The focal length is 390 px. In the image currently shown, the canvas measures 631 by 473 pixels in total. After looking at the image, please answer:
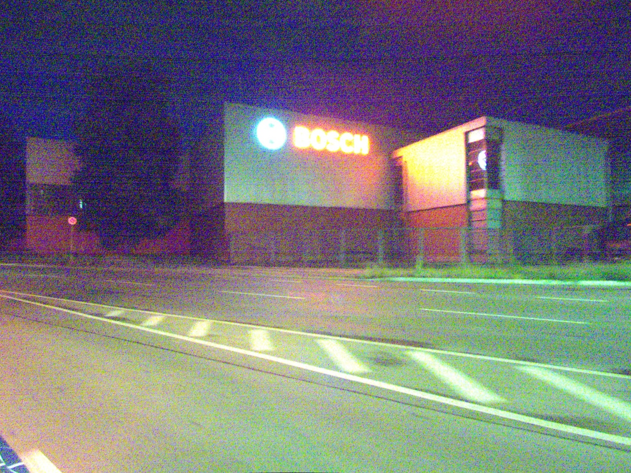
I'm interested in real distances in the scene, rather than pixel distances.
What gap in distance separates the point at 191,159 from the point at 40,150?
46.2 feet

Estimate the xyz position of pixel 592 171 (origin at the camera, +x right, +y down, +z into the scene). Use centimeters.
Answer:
(2142, -488, 3159)

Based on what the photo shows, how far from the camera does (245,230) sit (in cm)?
2905

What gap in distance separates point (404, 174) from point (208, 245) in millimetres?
17799

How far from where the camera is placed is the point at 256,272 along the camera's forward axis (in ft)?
67.0

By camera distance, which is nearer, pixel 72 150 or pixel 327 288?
pixel 327 288

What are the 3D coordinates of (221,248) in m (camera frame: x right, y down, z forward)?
(-7.16, 0.89, 29.40)

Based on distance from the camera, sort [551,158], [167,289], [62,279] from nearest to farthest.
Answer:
1. [167,289]
2. [62,279]
3. [551,158]

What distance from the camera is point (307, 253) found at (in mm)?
25553

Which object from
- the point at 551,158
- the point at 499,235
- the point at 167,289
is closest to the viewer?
the point at 167,289

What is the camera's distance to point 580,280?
46.3ft

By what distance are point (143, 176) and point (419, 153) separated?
2235 centimetres

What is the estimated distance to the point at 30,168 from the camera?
118ft

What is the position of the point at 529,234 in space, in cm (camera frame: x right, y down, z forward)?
(1385, -13, 2634)

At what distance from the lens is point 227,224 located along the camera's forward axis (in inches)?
1121

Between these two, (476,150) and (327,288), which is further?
(476,150)

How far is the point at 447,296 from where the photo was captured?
10831 mm

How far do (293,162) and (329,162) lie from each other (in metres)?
3.32

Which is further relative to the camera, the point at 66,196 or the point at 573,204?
the point at 66,196

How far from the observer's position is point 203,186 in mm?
35322

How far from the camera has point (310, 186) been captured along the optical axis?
31.6m

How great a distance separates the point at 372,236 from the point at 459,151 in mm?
9821

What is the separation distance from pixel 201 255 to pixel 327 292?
27.1 m
